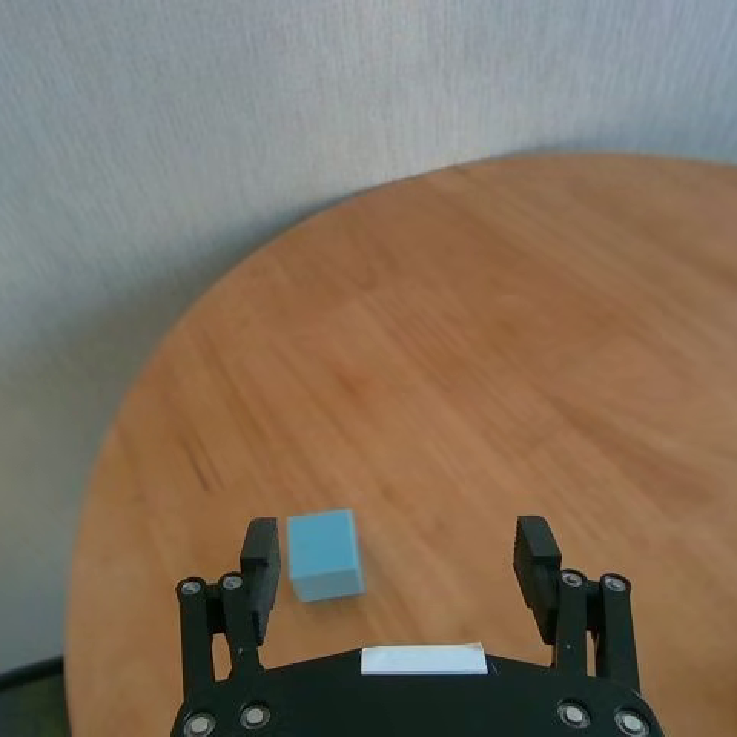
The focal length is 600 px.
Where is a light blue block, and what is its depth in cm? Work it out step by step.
Position in the image: (324, 556)
Edge pixels: (316, 514), (329, 598)
Size in the image = sqrt((329 - 316)^2 + (598 - 514)^2) = 85 px
True size: about 4.0 cm
Distance from the camera = focal length * true size / size in the image = 600 * 4.0 / 85 = 28.2 cm
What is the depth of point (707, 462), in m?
0.31
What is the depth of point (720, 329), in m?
0.37
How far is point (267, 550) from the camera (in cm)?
15.2
